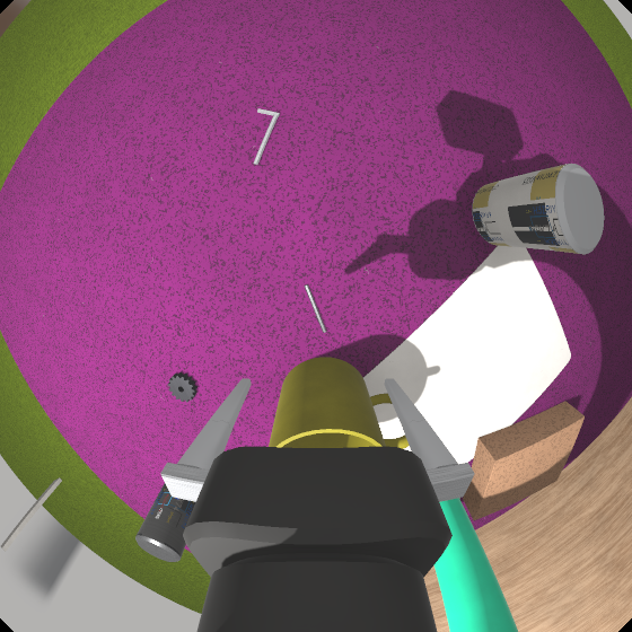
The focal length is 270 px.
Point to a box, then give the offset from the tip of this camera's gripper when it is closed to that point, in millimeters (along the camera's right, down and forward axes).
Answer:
(521,459), offset (275, 161, 128)

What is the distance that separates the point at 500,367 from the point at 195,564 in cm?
280.0

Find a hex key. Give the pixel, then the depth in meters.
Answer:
(268,132), 0.209 meters

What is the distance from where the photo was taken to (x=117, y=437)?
0.31 metres

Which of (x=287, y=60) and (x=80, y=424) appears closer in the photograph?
(x=287, y=60)

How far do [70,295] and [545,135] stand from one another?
0.64 m

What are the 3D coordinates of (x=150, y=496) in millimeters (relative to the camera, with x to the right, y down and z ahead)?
(-292, 318, 344)

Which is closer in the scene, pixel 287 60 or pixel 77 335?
pixel 287 60

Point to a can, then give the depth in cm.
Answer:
[542, 210], 13.1 cm

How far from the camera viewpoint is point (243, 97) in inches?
7.92

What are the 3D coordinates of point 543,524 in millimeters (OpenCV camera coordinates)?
(495, 453, 315)

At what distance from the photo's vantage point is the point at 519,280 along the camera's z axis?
0.809 feet

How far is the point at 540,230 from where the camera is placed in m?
0.14

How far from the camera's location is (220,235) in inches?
9.39

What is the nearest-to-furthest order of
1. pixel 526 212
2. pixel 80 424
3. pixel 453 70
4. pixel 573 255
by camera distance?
1. pixel 526 212
2. pixel 453 70
3. pixel 573 255
4. pixel 80 424

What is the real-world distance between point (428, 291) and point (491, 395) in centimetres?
17.0

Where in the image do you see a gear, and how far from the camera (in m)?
[183,387], 0.270 m

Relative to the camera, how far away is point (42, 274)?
0.24m

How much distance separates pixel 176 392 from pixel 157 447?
0.412 ft

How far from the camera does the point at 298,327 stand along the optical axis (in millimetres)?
262

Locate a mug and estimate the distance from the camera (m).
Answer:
(328, 407), 0.182 m

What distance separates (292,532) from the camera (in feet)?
0.11
